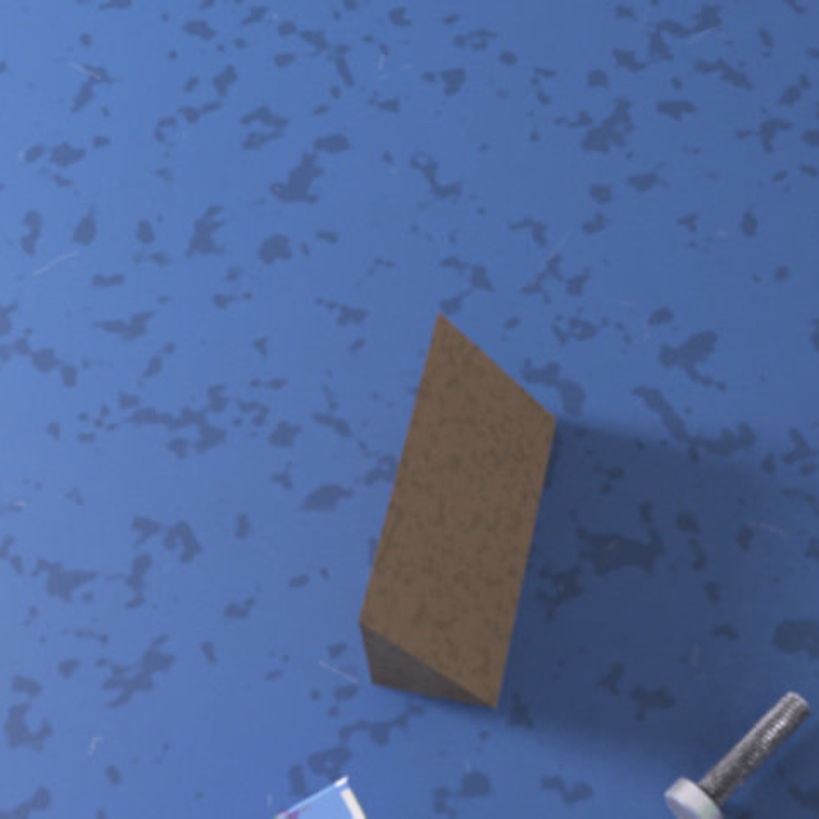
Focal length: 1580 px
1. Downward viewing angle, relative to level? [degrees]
62
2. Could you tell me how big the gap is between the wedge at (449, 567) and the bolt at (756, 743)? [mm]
48
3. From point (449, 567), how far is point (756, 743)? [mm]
86
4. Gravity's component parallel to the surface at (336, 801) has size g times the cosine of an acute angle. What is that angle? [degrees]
90
